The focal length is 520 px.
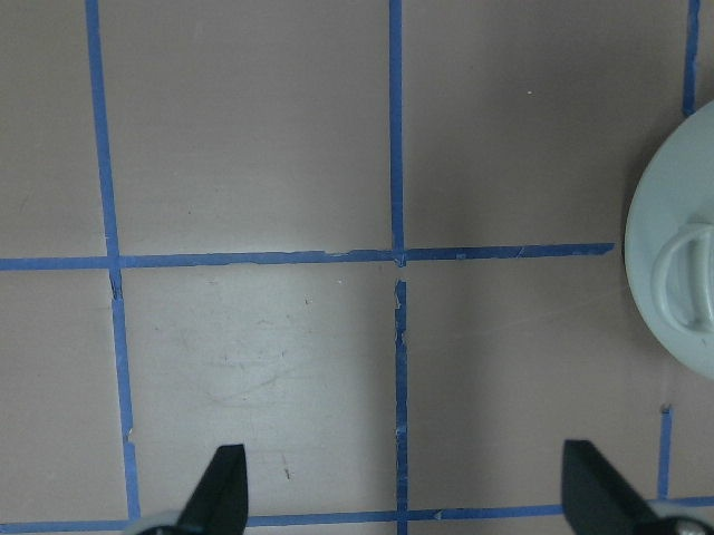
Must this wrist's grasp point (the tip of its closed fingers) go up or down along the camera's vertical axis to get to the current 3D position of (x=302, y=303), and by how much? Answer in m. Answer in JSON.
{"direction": "up", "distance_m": 0.028}

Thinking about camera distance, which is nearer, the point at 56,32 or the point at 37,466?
the point at 56,32

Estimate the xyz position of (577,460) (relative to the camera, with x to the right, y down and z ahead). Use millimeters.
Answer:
(57, 50, 136)

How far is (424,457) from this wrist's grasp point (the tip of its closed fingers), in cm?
32.2

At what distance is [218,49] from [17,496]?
423mm

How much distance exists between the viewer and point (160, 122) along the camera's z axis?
16.34 inches

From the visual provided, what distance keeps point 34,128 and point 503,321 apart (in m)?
0.42

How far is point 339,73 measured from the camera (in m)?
0.41

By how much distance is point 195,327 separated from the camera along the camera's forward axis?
0.44 m

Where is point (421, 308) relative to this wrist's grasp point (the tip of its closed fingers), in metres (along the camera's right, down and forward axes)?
(0.040, -0.024, 0.282)

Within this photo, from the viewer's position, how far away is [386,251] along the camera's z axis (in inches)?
17.10

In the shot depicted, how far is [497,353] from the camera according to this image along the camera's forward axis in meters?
0.45

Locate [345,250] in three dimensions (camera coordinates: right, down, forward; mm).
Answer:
(-12, -16, 433)

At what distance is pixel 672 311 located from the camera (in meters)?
0.35

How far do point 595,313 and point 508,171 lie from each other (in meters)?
0.15

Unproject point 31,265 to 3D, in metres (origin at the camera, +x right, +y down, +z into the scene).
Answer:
(-0.272, -0.003, 0.428)

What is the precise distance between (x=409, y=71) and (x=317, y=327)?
223mm

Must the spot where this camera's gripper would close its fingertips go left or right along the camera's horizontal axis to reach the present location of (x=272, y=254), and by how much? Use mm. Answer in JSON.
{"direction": "left", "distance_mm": 85}

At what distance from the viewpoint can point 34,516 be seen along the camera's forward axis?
1.501 feet

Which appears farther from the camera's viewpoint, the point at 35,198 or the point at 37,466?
the point at 37,466

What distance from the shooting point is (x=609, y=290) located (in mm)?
444

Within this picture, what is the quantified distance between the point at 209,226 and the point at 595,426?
37.9cm

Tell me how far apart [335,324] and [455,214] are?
0.14 meters

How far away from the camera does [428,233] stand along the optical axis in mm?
433

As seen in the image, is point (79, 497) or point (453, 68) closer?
point (453, 68)
